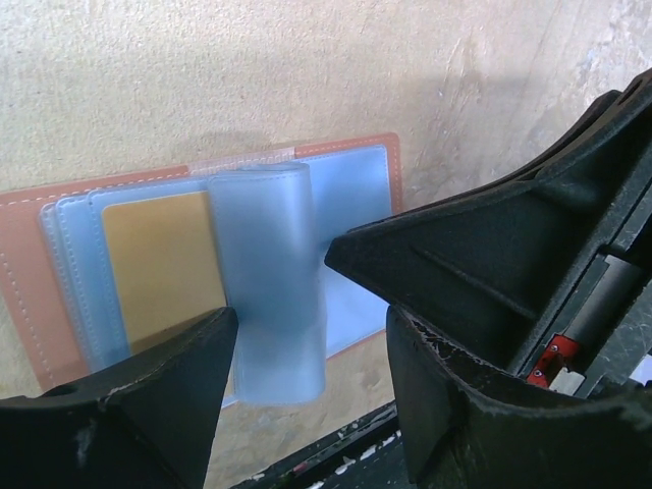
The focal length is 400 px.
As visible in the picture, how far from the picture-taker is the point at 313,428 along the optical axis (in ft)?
0.679

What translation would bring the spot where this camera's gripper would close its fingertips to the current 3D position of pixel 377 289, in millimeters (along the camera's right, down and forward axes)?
(26, -9, 5)

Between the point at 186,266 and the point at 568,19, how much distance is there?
279 millimetres

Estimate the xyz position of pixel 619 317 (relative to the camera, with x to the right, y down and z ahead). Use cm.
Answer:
(8.2, 2.0, 11.1)

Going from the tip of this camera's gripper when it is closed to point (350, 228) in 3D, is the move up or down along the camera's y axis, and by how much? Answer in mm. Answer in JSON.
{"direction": "up", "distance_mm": 34}

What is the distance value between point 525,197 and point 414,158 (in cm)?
8.2

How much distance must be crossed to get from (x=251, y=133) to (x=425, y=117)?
0.312 feet

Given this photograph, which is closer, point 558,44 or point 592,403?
point 592,403

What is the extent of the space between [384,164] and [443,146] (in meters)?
0.044

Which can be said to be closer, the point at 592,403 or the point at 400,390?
the point at 592,403

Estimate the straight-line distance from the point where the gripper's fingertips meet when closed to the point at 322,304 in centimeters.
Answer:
2.6

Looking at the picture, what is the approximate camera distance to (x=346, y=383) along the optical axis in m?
0.214

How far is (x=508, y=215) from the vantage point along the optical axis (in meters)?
0.130

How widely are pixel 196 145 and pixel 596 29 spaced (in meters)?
0.296

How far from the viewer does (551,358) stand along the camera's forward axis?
0.123 m

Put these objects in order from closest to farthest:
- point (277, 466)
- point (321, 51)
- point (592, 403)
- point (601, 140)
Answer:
point (592, 403)
point (601, 140)
point (321, 51)
point (277, 466)

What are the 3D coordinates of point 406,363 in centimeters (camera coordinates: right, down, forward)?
(2.2, 3.3, 11.2)

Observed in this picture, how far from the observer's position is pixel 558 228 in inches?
4.93

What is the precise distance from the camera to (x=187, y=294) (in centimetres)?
14.9

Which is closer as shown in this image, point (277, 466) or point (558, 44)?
point (277, 466)

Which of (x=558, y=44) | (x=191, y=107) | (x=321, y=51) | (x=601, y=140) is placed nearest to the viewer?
(x=601, y=140)

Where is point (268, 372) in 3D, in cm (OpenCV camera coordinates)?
(-2.6, 5.2, 16.5)

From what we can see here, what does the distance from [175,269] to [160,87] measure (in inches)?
2.44

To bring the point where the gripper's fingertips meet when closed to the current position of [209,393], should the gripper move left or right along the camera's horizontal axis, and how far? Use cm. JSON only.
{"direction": "left", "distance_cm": 2.7}

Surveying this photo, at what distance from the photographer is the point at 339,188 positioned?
17.6cm

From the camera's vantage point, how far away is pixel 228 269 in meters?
0.149

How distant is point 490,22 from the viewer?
210 mm
